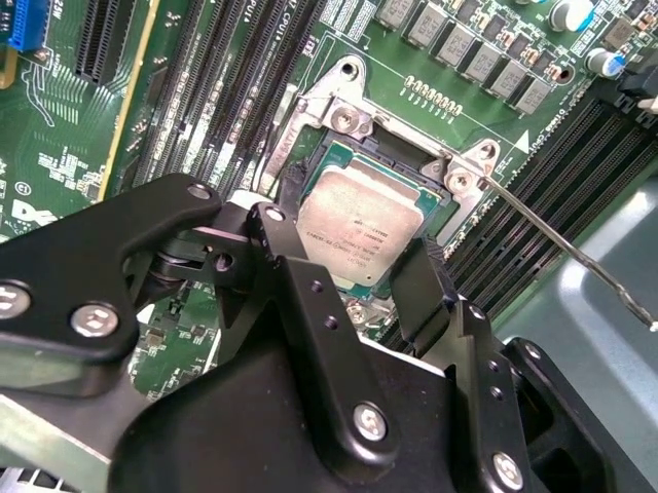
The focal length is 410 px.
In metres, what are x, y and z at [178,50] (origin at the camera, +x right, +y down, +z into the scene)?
(-0.044, -0.057, 0.119)

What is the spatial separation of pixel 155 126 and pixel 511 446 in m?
0.129

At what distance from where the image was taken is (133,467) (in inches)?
2.06

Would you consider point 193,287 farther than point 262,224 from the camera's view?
Yes

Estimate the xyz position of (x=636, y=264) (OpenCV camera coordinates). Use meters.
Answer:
(0.116, 0.008, 0.150)

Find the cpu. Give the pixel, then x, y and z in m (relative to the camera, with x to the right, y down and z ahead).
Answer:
(360, 220), at (0.012, -0.008, 0.147)

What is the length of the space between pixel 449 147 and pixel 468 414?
0.300 ft

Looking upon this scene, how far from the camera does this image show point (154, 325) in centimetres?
17.9

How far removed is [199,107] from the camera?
12.8cm

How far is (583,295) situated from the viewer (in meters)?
0.163

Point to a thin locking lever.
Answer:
(555,241)

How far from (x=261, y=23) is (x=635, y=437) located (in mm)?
170

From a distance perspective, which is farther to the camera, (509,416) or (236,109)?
(236,109)

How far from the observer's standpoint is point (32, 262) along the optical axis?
0.217ft

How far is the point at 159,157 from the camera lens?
0.444ft

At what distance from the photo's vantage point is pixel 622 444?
128 mm

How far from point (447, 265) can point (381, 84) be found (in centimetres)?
7.8

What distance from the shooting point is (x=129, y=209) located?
0.089 m

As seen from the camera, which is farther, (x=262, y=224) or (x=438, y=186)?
(x=438, y=186)
